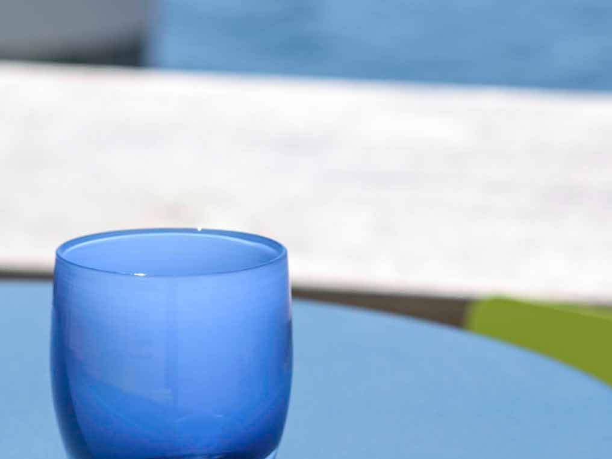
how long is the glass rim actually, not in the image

7.1 centimetres.

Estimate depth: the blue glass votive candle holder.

59.1 centimetres.

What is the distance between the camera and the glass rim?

64.7 centimetres.

